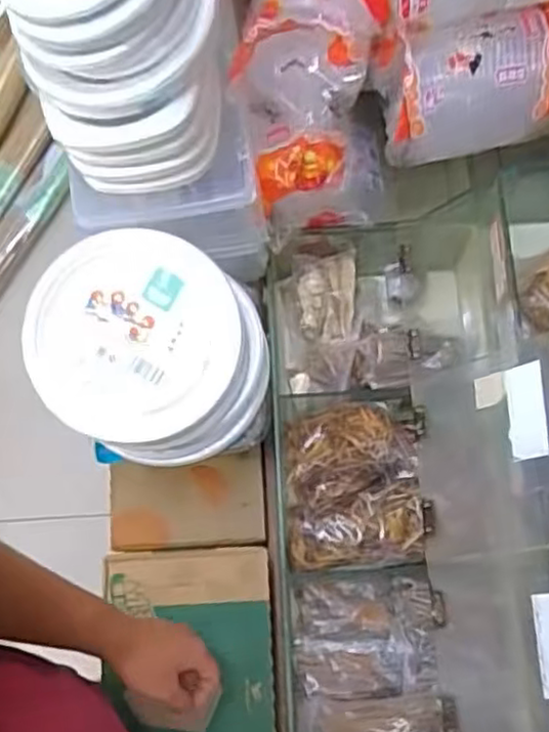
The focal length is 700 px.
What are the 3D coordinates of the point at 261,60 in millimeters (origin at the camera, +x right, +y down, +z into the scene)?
(-12, -276, 714)

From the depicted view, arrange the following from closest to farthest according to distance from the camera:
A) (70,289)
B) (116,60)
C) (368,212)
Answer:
(116,60), (70,289), (368,212)

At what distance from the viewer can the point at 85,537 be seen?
1.492 metres

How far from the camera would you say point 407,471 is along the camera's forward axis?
82.5 cm

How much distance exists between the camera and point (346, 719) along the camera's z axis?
0.676 metres

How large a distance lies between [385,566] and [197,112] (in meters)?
0.501

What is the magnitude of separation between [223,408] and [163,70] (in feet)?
1.006

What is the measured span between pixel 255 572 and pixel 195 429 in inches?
7.23

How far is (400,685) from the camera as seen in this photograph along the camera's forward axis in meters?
0.721

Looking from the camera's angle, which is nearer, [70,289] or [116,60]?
[116,60]

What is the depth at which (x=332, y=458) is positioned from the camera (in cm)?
77.8

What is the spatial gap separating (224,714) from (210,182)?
22.32 inches

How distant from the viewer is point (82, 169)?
71.7 centimetres

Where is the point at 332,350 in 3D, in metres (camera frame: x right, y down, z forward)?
(0.072, -0.010, 0.889)

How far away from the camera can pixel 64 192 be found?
170.9 cm

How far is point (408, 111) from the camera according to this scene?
0.677m

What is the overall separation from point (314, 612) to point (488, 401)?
294 millimetres

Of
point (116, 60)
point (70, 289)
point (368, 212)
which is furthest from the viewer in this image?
point (368, 212)

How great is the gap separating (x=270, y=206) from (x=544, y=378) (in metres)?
0.354

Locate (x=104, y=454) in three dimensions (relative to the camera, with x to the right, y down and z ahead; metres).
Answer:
(-0.200, 0.111, 0.817)

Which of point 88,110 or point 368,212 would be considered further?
point 368,212

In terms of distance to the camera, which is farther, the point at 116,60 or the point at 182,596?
the point at 182,596

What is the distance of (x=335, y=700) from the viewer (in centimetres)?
69.1
